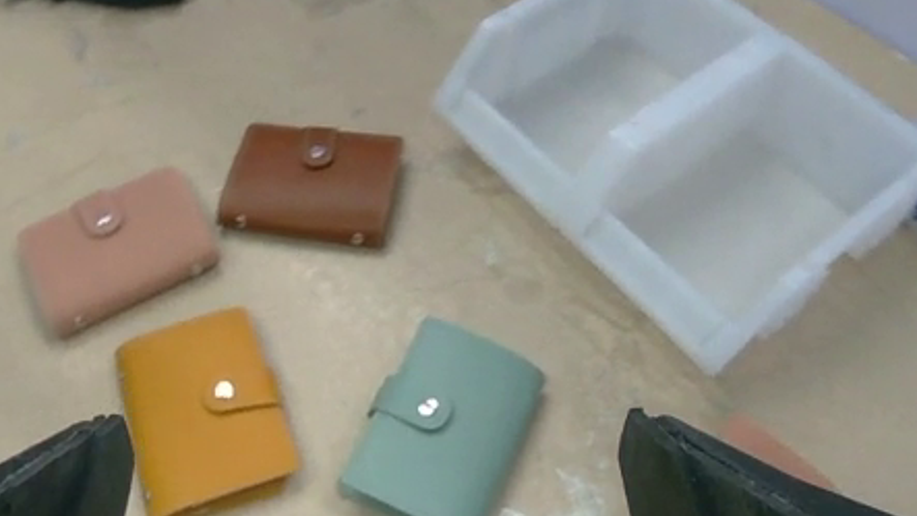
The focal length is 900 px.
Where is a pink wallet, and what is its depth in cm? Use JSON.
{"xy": [125, 243], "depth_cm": 53.7}
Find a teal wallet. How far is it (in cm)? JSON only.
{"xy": [454, 407], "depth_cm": 47.0}
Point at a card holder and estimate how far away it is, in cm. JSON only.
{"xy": [216, 454], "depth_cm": 46.6}
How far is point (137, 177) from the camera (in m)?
0.565
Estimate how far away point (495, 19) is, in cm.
55.9
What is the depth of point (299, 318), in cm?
53.4
